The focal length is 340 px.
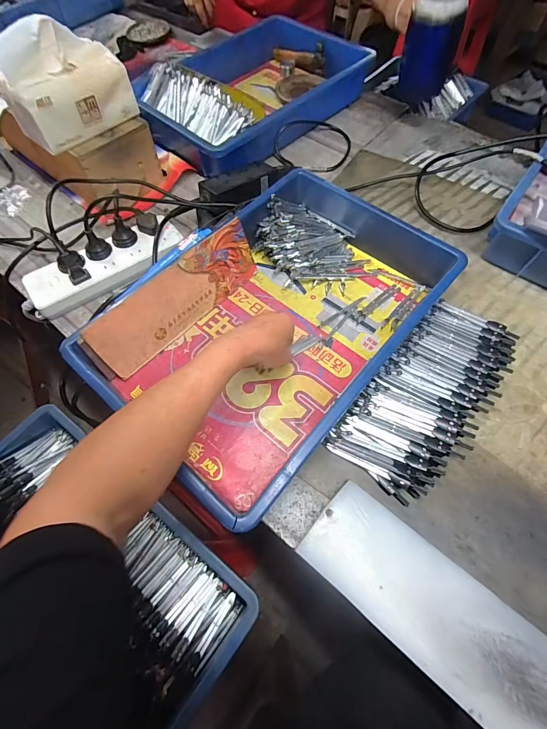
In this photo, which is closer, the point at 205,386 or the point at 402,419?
the point at 205,386

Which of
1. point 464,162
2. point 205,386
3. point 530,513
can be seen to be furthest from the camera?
point 464,162

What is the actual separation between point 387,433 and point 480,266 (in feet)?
1.074

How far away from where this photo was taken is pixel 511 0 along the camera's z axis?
4.584 ft

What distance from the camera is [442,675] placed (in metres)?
0.291

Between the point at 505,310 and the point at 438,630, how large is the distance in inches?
15.86

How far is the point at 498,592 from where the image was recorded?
324 mm

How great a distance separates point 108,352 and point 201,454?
16.4 centimetres

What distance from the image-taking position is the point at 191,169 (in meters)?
0.610

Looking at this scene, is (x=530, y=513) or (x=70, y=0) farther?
(x=70, y=0)

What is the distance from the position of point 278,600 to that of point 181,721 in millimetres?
545

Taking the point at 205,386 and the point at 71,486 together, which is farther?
the point at 205,386

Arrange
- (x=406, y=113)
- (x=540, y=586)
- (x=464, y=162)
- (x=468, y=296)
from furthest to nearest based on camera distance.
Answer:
(x=406, y=113) → (x=464, y=162) → (x=468, y=296) → (x=540, y=586)

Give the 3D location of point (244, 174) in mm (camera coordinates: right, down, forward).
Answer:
(-47, -310, 550)

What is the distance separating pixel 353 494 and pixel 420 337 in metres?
0.222

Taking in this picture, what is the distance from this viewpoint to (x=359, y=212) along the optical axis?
49.0cm

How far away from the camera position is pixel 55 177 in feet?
2.014

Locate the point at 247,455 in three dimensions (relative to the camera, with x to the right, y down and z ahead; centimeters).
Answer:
(-3.0, 10.5, 38.7)

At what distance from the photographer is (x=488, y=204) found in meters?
0.573

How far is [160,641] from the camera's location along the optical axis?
15.90 inches

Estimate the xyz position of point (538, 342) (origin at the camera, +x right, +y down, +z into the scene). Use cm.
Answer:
(35.8, -3.0, 45.6)

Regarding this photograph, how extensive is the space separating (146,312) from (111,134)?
31.6cm

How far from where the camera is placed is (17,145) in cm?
61.4
